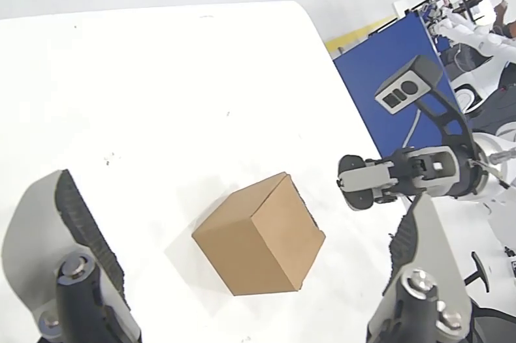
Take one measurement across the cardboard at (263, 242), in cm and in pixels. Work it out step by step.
Actual size ≈ 10.9 cm
Opposite edges: (216, 270), (310, 215)
Size in pixels = √((310 - 216)² + (270 - 215)²) = 109 px
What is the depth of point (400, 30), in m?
1.34
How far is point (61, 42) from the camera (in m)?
0.26
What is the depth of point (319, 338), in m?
0.40
